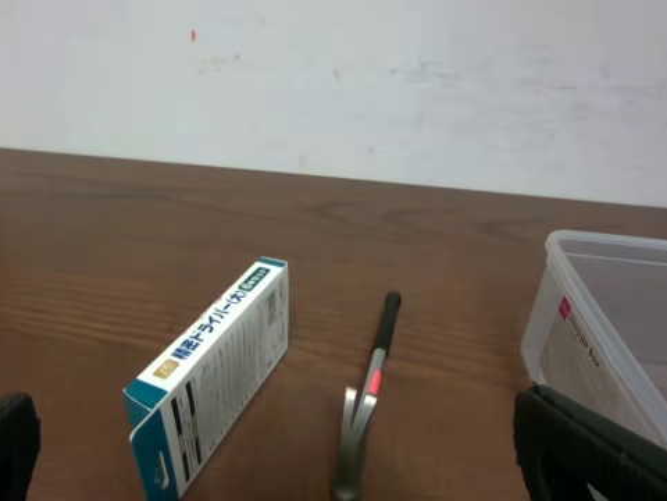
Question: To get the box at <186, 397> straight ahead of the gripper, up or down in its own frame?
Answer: For pointing at the box at <186, 397>, the required vertical shift in the gripper's own frame is down.

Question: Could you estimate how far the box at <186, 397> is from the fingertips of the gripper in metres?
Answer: The distance separating the box at <186, 397> from the fingertips is 0.142 m.

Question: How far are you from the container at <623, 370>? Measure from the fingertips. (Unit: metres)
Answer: The distance from the fingertips to the container is 0.187 m.

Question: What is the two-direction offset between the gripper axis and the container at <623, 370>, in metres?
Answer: The in-plane displacement from the gripper axis to the container at <623, 370> amounts to 0.152 m to the right and 0.066 m down.

